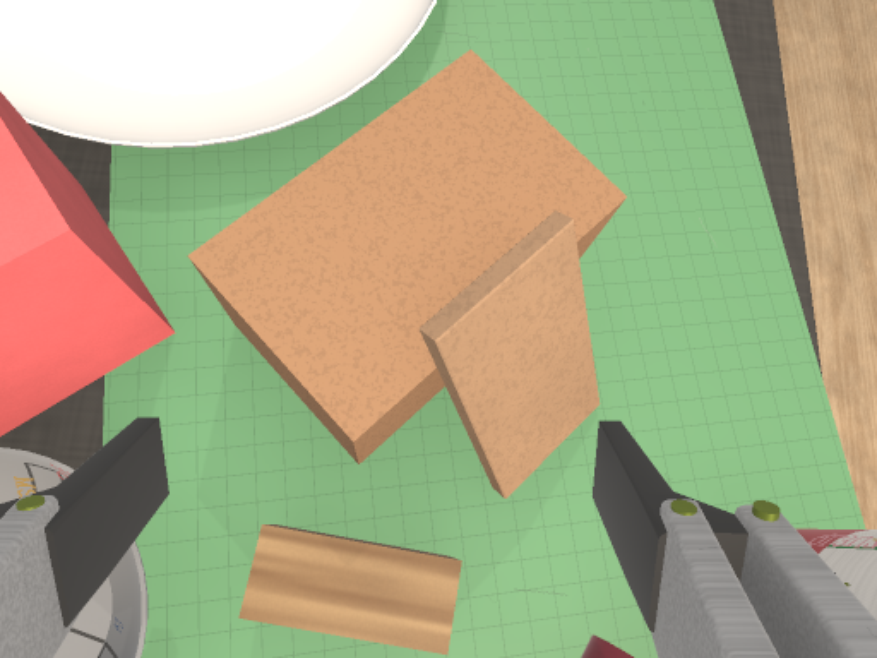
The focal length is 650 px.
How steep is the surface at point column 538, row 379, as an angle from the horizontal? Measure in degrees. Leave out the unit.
60
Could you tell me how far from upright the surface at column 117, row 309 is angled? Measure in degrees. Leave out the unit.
0
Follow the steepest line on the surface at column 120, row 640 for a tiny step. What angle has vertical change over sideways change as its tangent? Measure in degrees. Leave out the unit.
54
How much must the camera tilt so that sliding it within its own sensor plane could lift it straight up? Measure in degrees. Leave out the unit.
72
